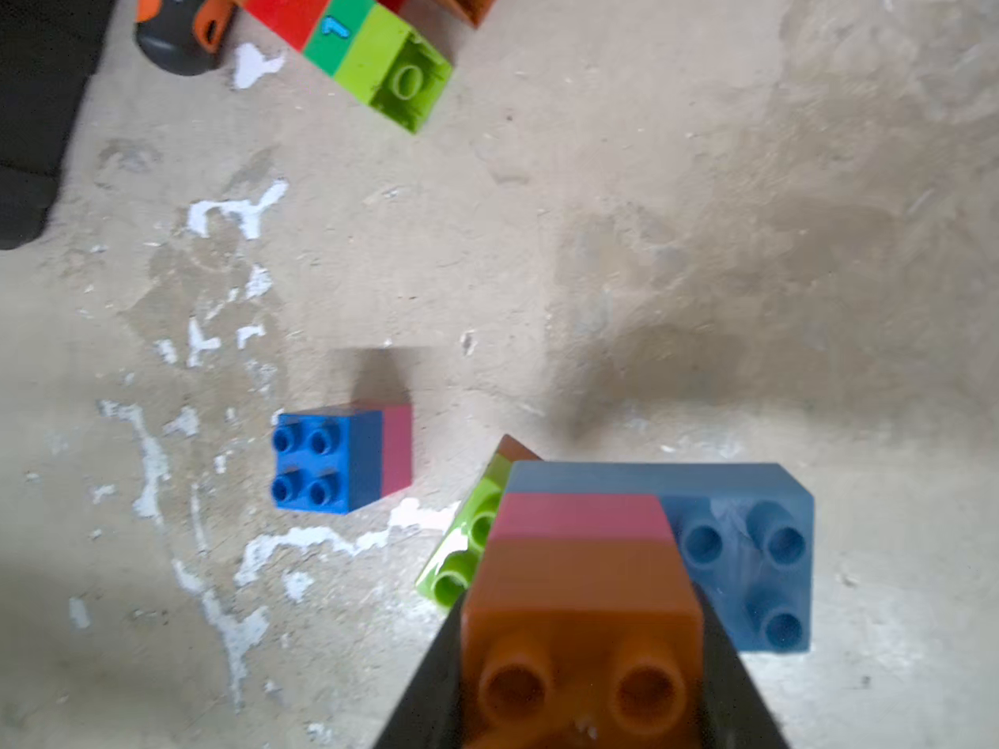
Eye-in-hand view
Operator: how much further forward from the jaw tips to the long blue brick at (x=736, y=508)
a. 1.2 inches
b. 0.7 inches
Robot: b.
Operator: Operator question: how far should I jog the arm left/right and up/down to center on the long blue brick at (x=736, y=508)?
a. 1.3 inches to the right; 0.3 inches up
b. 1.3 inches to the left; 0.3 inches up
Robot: a.
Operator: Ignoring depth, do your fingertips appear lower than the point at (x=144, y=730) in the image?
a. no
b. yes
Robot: a.
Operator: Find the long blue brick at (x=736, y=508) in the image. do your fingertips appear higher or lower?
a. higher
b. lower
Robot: b.
